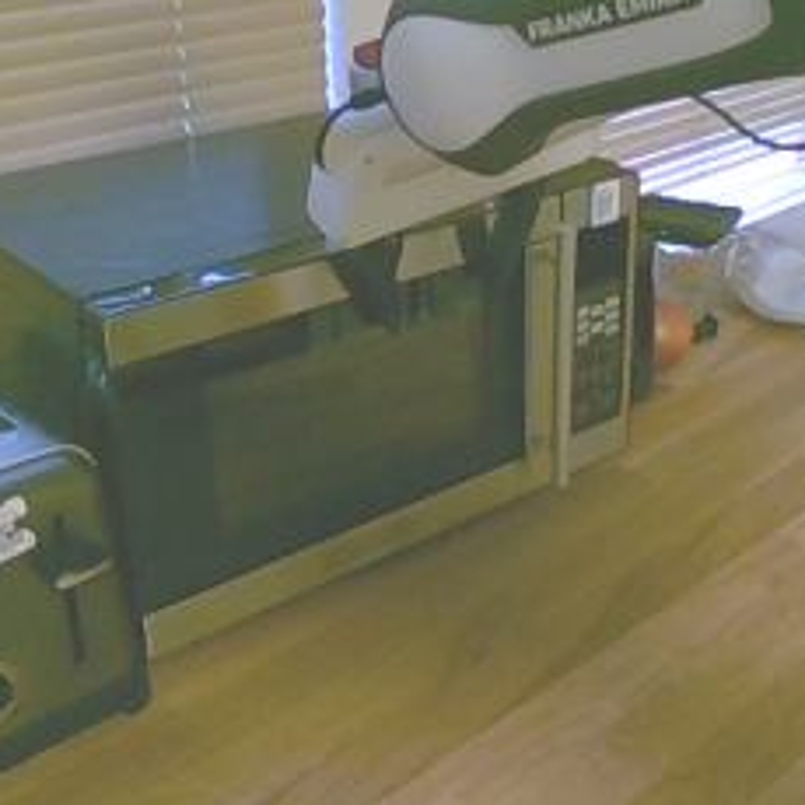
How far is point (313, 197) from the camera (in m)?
0.79
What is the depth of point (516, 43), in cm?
57.9
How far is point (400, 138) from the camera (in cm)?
76.4
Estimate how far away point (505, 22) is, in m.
0.58
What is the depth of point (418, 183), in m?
0.80
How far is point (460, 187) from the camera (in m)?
0.82
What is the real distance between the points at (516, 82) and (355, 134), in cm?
18.8
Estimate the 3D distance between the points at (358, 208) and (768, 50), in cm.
32.8
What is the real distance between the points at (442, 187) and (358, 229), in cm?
5.8
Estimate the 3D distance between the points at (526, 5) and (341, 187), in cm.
22.5
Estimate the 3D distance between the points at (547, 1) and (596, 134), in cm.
31.2
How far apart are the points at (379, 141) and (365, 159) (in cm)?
1.2
